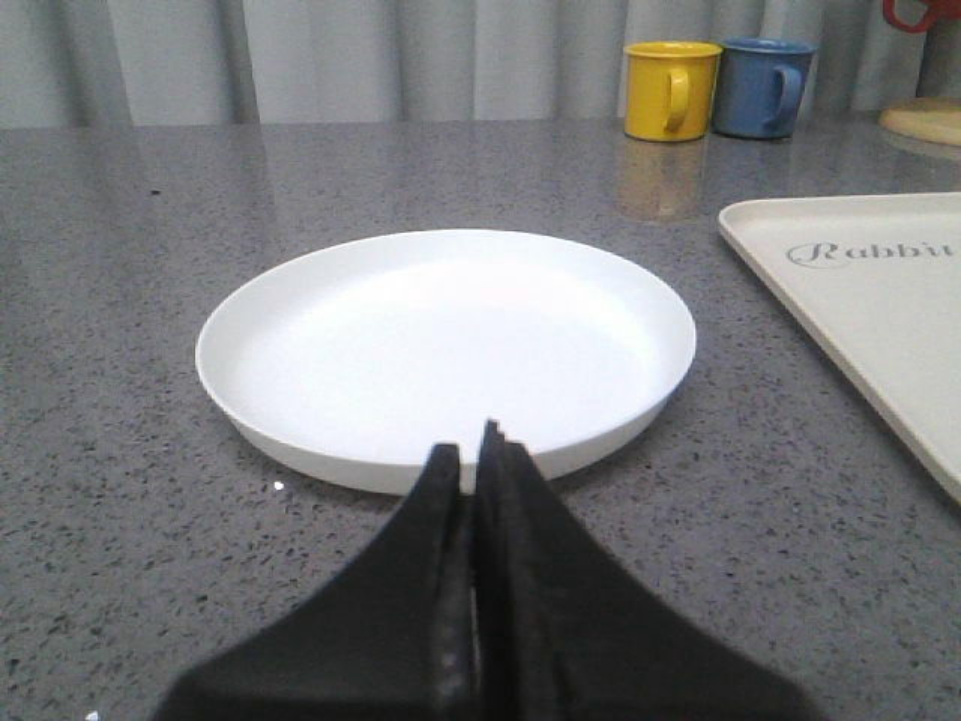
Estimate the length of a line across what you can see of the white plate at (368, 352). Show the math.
Physical size ≈ 16.9 cm
Edge pixels: (200, 375), (693, 344)
Apparent size = √((693 − 200)² + (375 − 344)²) = 494 px
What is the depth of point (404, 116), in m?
0.70
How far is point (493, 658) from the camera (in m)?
0.09
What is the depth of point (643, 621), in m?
0.07
